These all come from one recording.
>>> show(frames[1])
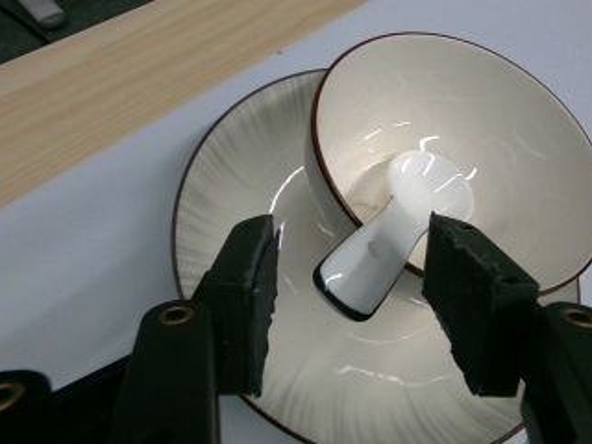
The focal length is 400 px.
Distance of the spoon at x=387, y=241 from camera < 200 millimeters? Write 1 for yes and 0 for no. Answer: 1
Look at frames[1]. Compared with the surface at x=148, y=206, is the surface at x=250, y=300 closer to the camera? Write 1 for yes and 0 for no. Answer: 1
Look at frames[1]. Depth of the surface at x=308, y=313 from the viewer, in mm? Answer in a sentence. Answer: It's roughly 176 millimeters from the lens.
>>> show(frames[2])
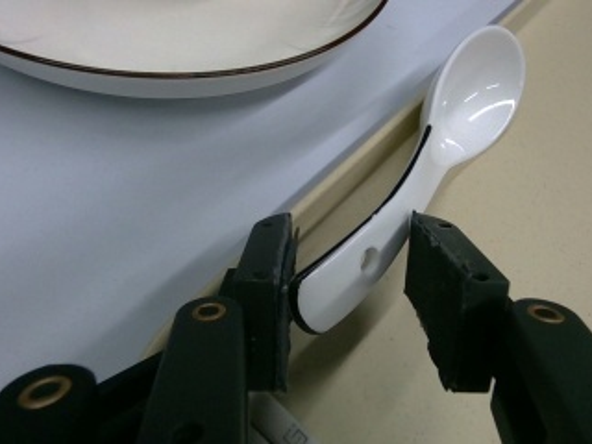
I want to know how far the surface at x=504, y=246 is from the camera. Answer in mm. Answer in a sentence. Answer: It's roughly 139 millimeters from the lens.
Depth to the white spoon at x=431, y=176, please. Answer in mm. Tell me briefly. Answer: Approximately 114 millimeters.
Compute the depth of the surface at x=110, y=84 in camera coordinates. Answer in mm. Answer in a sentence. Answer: It's 112 millimeters away.
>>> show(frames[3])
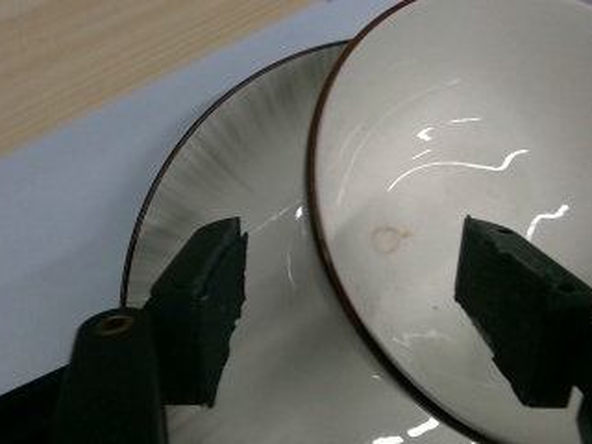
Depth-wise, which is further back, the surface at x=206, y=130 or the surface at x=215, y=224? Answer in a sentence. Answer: The surface at x=206, y=130, it's more distant.
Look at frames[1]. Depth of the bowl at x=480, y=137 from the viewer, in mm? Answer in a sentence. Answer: It's roughly 180 millimeters from the lens.
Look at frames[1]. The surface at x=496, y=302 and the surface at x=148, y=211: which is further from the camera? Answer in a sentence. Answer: The surface at x=148, y=211, it's more distant.
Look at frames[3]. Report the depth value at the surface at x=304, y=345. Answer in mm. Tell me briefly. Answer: About 139 millimeters from the camera.
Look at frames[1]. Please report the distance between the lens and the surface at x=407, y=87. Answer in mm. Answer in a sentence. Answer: Its depth is about 176 millimeters.
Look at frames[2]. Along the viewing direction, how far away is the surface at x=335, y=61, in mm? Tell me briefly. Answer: Somewhere near 175 millimeters.
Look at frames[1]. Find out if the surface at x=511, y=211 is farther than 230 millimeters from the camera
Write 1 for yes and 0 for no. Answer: 0
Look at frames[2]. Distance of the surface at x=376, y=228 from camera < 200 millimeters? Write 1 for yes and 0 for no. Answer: 1
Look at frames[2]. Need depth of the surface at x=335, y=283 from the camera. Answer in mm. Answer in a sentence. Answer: It's 86 millimeters away.
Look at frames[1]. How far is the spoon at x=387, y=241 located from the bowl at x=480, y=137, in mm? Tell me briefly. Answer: Close to 110 millimeters.
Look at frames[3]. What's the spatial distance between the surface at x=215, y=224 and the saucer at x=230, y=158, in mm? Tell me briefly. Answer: Looks like 49 millimeters.
